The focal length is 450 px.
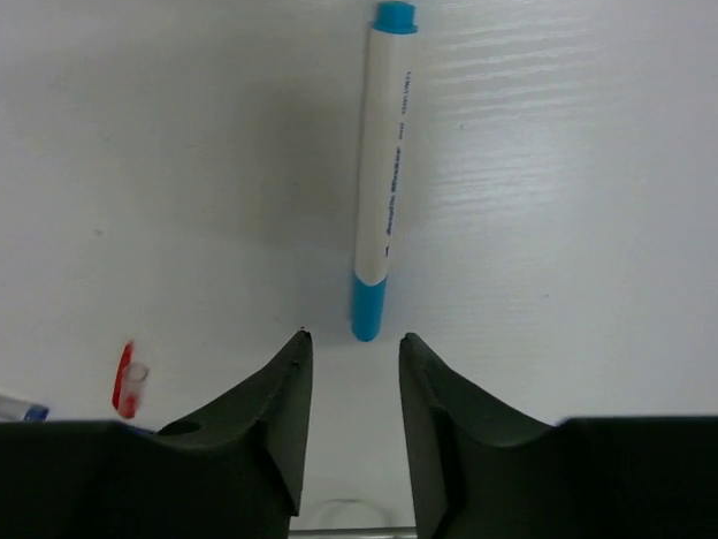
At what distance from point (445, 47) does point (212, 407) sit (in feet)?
0.383

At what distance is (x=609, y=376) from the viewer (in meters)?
0.211

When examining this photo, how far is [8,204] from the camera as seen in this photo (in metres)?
0.168

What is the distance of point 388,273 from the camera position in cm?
17.8

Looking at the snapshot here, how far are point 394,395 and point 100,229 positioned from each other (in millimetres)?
148

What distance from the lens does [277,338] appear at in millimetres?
203

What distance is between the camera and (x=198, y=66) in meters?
0.139

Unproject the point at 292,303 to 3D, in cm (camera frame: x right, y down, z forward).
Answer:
(-2.8, 1.4, 19.1)

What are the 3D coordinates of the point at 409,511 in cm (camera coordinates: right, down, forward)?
(3.2, 15.6, 28.8)

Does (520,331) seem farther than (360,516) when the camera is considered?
No

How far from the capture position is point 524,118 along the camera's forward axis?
0.145 metres

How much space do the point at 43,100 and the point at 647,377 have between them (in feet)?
0.882

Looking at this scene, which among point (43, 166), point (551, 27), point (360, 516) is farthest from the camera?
point (360, 516)

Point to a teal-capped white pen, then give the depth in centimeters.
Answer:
(384, 165), 15.4 centimeters

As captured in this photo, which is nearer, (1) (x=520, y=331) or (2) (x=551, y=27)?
(2) (x=551, y=27)

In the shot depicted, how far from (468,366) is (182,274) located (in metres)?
0.133

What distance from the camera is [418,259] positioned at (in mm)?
177

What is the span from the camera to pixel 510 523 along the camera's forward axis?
0.052 m
